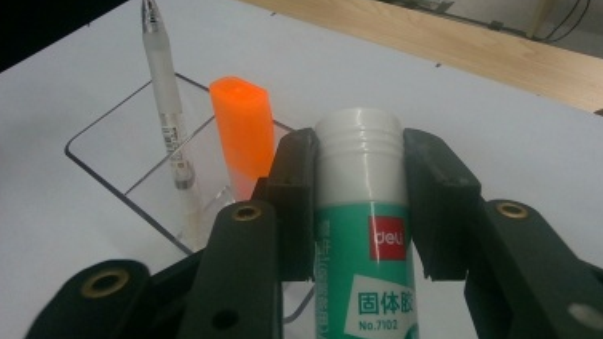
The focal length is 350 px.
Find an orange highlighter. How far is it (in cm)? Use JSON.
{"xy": [240, 104], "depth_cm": 12.9}
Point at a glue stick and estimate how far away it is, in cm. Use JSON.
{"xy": [365, 301], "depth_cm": 7.9}
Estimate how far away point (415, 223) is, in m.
0.089
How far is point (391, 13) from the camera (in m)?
0.410
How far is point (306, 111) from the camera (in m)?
0.295
